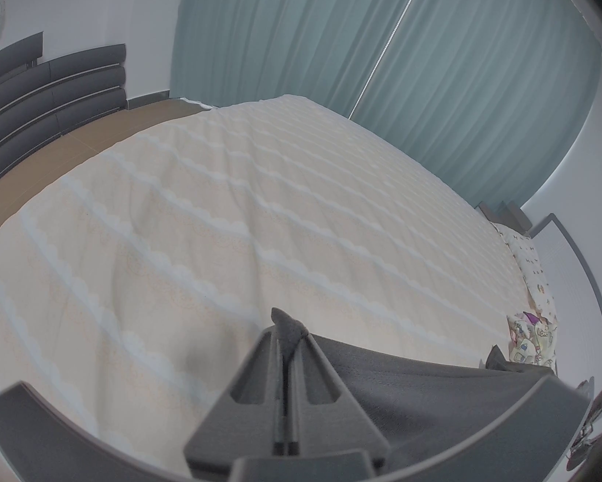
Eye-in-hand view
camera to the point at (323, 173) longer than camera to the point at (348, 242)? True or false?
true

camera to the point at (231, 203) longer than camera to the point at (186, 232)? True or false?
true

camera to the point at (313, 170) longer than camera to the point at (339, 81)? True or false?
false

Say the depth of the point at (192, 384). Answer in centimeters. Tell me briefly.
Depth: 11cm.

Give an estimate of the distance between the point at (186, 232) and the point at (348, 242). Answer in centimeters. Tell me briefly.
Somewhere around 21cm.

